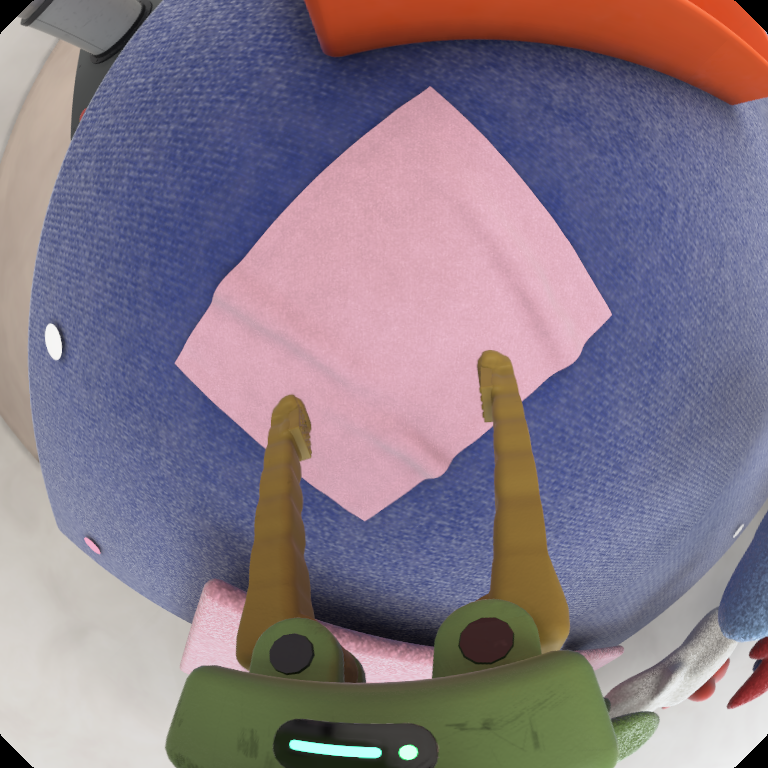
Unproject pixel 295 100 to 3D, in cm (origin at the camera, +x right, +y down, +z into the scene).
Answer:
(-7.7, -24.7, 18.6)

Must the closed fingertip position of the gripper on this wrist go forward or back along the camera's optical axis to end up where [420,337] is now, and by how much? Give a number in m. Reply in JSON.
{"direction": "forward", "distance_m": 0.087}

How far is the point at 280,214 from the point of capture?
0.742 ft

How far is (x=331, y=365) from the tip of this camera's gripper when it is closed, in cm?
10.2

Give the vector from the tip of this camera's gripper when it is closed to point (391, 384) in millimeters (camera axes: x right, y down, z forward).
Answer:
(3, -4, 99)

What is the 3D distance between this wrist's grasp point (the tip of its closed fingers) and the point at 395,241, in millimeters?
132

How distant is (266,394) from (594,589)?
2.255 feet

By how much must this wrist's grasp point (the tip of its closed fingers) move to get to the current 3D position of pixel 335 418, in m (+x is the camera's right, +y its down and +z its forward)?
(-0.049, 0.027, 0.113)

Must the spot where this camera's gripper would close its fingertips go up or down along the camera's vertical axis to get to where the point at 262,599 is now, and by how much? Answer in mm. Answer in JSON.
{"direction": "down", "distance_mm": 44}

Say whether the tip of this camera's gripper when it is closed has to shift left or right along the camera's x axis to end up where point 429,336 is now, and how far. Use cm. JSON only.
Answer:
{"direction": "right", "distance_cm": 3.4}

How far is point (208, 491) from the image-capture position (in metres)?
0.334

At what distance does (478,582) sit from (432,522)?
0.170m

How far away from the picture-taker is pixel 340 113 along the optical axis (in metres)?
0.193

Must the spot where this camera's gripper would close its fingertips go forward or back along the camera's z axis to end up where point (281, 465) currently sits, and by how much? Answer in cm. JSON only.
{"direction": "back", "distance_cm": 6.1}

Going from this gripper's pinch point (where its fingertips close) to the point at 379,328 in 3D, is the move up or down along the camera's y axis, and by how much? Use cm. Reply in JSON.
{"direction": "up", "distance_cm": 5.1}

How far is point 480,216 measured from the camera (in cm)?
21.5

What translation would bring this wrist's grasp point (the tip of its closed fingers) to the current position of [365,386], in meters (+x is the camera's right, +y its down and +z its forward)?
(-0.020, -0.003, 0.098)

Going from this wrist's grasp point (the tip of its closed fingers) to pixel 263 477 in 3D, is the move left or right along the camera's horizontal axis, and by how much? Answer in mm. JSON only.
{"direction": "left", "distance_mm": 48}

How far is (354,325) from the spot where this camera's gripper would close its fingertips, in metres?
0.103

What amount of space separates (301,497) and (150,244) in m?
0.296
